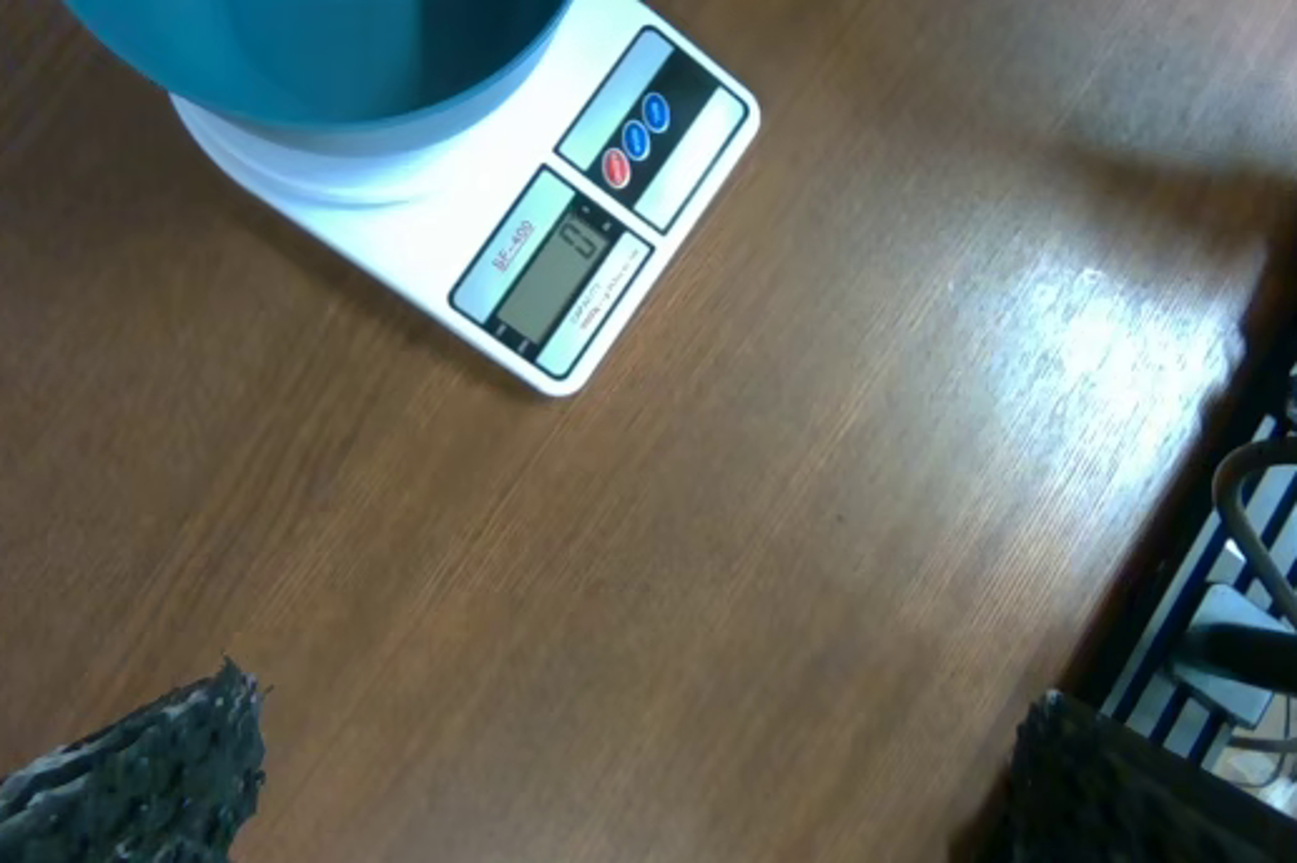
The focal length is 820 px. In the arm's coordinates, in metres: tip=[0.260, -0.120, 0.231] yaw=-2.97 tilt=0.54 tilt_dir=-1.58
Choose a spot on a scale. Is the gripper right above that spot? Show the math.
Scale: pixel (518, 217)
Where the gripper would land: (586, 566)
Offset right in the picture ~ -0.029 m
Offset up in the picture ~ 0.137 m
Picture right, in the arm's axes = (cos(yaw), sin(yaw)) = (cos(-2.97), sin(-2.97)) = (-0.985, -0.171)
Picture up, in the arm's axes = (-sin(yaw), cos(yaw)) = (0.171, -0.985)
Move = offset right * picture right + offset up * picture up = -0.029 * (-0.985, -0.171) + 0.137 * (0.171, -0.985) = (0.052, -0.130) m
New position = tip + move = (0.260, -0.120) + (0.052, -0.130) = (0.312, -0.250) m
Distance to move = sqrt(0.052**2 + (-0.130)**2) = 0.140 m
Lined up (within 0.02 m)? 0.140 >= 0.02, so no
